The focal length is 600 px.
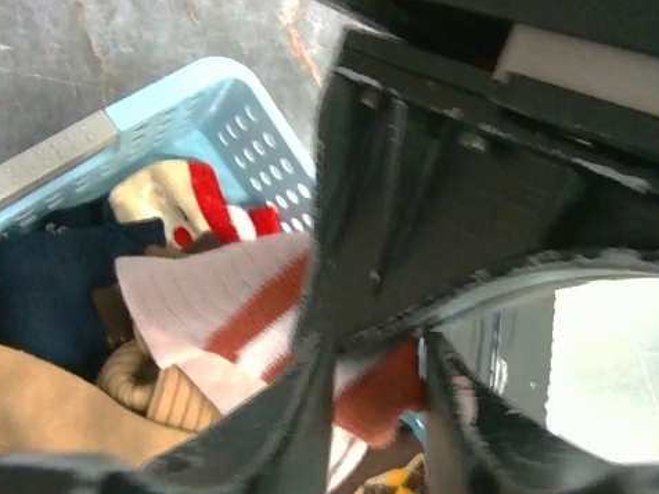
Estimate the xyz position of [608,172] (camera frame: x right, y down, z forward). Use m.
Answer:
(0.045, -0.012, 0.092)

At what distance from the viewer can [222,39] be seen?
36.3cm

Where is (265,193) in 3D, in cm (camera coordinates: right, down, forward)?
(-3.4, -2.9, 33.5)

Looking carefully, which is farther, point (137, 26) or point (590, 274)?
point (137, 26)

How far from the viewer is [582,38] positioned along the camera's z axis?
0.09 metres

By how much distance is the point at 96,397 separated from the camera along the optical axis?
0.860 feet

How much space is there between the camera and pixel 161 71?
347mm

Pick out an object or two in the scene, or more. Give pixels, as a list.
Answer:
- red-and-white striped sock [233,298]

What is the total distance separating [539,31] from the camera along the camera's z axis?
92mm

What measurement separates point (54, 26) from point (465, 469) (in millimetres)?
331

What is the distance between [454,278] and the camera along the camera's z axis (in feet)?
0.40

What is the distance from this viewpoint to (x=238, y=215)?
33.2 cm

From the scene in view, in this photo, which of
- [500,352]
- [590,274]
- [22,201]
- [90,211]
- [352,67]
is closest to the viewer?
[590,274]

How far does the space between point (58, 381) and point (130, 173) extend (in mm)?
117

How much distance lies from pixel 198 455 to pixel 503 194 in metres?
0.07

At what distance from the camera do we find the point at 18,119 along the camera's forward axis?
1.044 ft

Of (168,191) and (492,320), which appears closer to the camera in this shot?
(168,191)

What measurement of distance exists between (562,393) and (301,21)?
0.33m
